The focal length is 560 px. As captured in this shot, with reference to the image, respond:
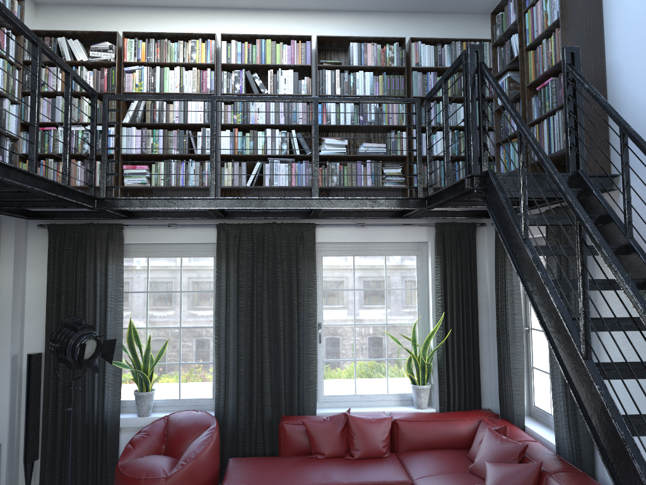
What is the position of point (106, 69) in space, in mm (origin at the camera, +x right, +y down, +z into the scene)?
(-1995, -1392, 5162)

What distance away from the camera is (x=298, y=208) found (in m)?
4.47

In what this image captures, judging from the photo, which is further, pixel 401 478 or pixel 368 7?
pixel 368 7

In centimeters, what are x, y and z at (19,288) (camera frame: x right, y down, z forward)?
(-275, 62, 508)

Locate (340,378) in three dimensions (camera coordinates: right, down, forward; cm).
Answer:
(18, 155, 547)

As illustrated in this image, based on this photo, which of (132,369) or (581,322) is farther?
(132,369)

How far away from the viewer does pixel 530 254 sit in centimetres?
278

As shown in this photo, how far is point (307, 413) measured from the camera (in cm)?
515

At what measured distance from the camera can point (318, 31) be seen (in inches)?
220

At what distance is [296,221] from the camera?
5.42 m

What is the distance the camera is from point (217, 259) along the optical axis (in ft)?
17.3

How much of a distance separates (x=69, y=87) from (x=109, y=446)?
315 centimetres

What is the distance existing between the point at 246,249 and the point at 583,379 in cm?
348

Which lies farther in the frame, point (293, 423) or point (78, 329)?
point (293, 423)

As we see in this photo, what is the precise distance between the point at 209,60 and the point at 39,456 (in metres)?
3.94

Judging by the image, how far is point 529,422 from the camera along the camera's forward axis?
4855mm

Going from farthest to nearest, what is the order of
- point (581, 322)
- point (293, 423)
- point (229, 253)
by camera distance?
point (229, 253), point (293, 423), point (581, 322)

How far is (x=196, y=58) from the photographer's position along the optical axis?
523 cm

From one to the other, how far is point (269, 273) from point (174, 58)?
2.19m

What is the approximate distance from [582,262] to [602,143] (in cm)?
159

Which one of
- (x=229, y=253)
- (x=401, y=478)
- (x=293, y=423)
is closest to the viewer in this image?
(x=401, y=478)

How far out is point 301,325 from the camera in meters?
5.27

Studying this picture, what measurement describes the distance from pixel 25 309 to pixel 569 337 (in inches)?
186
